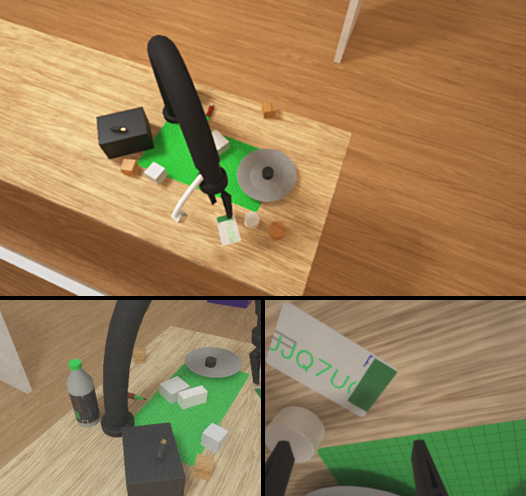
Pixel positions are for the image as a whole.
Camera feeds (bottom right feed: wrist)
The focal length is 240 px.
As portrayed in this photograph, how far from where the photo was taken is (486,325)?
138 millimetres

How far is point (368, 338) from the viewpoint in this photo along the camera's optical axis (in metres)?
0.150

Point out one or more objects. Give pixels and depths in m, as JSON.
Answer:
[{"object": "card", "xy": [327, 361], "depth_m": 0.163}, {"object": "cylinder", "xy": [296, 431], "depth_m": 0.174}]

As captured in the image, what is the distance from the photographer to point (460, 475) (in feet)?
0.703

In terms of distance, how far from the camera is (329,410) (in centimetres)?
19.0

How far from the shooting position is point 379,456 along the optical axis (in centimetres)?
21.4

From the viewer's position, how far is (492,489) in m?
0.219

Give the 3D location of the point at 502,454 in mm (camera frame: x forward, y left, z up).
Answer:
(194, -82, -44)

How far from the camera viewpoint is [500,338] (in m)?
0.141

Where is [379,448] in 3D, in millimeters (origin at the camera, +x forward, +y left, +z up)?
(208, 14, -44)

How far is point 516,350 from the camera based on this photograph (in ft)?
0.474
